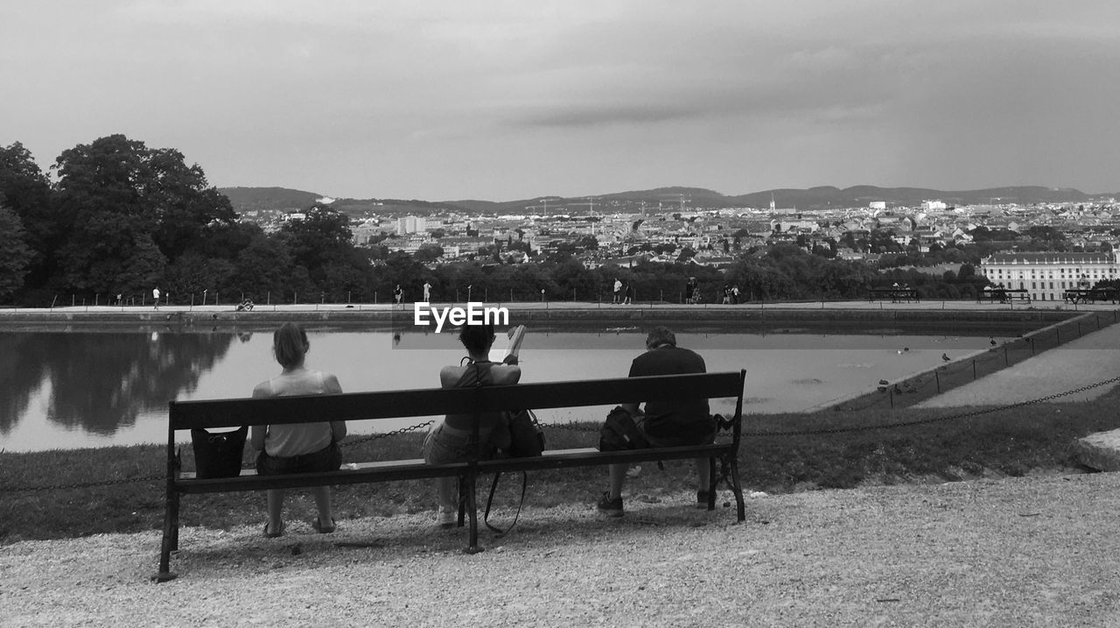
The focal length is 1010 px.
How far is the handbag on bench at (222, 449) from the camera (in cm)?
435.5
